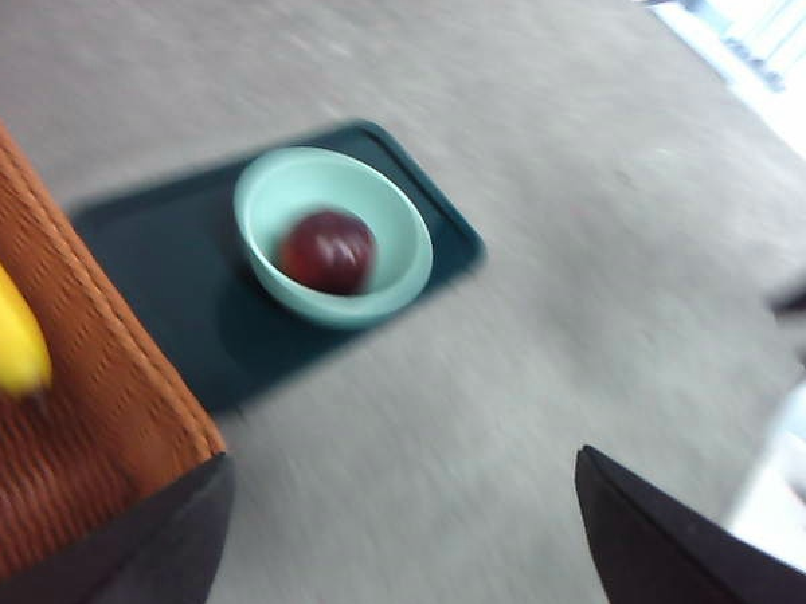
After a quarter turn to the left, which edge would the banana be closer to, the bottom or top?
=> bottom
In the camera image, which side of the banana, left or right, is the one nearer the gripper?
=> right
